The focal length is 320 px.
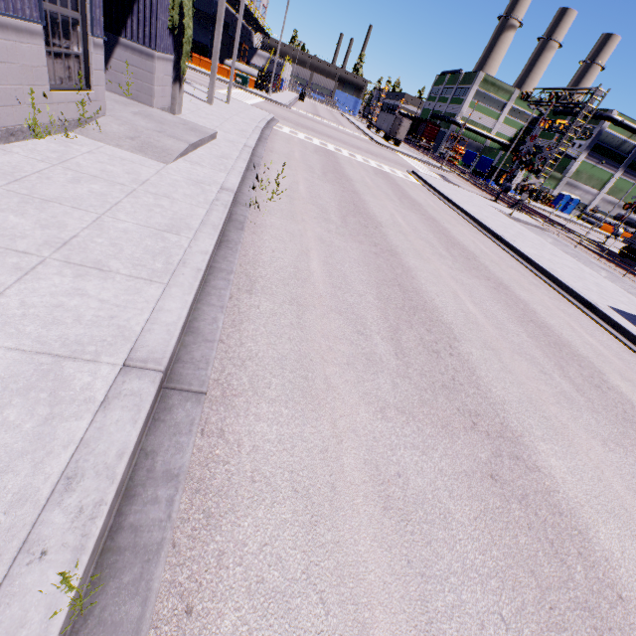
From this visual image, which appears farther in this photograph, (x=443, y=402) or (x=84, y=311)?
(x=443, y=402)

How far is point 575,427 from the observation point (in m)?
4.83

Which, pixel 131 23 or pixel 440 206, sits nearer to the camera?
pixel 131 23

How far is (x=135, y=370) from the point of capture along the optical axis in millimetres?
2756

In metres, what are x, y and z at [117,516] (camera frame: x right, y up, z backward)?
(-1.32, -1.31, -2.10)

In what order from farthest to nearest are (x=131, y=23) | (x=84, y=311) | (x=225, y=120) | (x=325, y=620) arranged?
(x=225, y=120)
(x=131, y=23)
(x=84, y=311)
(x=325, y=620)

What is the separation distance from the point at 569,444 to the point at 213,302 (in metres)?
5.29

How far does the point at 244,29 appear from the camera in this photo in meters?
55.9

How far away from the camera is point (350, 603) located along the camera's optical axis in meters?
2.21

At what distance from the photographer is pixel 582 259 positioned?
18.5m

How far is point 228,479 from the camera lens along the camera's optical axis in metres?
2.58

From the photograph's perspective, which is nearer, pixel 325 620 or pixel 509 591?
pixel 325 620

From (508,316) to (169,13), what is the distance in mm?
13088

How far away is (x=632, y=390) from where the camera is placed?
6.62 m

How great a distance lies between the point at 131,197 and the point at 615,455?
8503 millimetres

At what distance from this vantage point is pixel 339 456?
309 cm

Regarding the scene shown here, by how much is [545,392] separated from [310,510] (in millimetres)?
4784

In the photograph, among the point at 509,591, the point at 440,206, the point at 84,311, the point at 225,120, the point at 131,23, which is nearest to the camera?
the point at 509,591

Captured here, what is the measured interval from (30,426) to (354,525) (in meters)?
2.50

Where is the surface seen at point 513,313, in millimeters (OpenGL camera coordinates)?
(4826, 111, -7859)

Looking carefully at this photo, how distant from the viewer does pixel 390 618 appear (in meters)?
2.21

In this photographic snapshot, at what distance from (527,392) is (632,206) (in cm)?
3554

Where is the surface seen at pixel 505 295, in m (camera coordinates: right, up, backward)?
(5.16, 0.62, -8.77)
